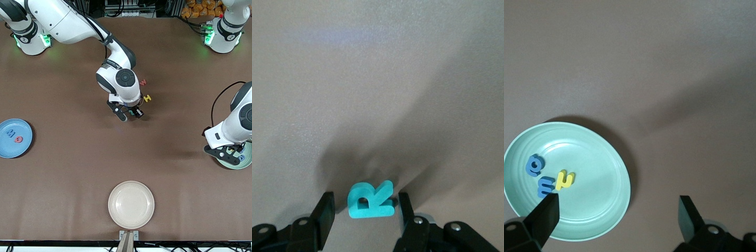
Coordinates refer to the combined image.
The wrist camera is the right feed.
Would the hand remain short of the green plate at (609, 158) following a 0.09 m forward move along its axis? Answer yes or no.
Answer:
yes
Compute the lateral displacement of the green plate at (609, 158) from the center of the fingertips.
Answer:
0.024 m to the left
